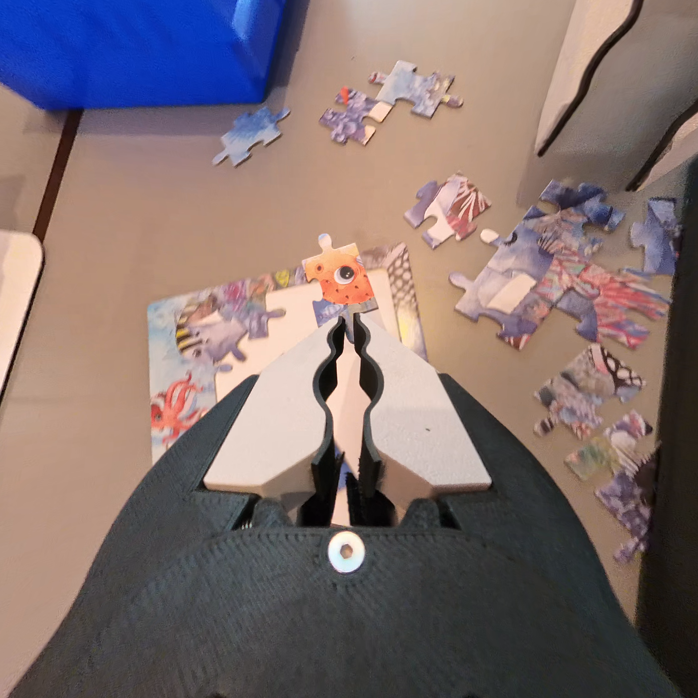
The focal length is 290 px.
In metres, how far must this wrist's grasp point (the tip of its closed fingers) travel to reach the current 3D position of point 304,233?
0.106

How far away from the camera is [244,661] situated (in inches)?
1.52

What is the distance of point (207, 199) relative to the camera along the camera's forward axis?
9.72 inches

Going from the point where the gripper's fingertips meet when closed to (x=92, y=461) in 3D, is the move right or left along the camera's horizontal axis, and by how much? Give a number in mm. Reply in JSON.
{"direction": "left", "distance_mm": 209}

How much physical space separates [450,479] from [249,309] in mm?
196

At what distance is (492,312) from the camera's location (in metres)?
0.185

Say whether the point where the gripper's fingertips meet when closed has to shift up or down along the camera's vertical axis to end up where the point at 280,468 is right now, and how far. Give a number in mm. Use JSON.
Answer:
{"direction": "down", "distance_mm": 43}

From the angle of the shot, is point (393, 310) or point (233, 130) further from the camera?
point (233, 130)

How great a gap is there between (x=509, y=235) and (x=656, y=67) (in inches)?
5.27

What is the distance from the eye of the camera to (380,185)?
0.702ft

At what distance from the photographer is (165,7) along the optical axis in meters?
0.180

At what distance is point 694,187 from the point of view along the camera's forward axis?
0.164m

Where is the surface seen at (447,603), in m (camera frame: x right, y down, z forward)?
(0.015, 0.038, 0.043)

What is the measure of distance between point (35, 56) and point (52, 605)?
0.438 meters

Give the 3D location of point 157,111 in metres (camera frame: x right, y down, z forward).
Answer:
(-0.178, -0.221, 0.273)

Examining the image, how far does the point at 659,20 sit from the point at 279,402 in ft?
1.069

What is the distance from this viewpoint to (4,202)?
0.305m

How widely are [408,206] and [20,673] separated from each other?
1.515 feet

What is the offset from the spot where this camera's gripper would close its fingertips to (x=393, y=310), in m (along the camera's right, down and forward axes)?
(0.030, -0.011, 0.047)

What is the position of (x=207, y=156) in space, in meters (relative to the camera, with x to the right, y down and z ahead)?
(-0.122, -0.167, 0.253)

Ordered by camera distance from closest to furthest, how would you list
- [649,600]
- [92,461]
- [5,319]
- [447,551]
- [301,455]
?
[447,551]
[301,455]
[649,600]
[92,461]
[5,319]

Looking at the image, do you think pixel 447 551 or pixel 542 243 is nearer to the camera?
pixel 447 551

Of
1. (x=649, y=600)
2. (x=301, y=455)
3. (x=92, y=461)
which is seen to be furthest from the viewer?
(x=92, y=461)

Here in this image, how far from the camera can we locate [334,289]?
0.161 meters

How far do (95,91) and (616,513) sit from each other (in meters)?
0.505

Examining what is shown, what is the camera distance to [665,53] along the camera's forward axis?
0.182 metres

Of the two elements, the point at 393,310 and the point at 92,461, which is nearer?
the point at 393,310
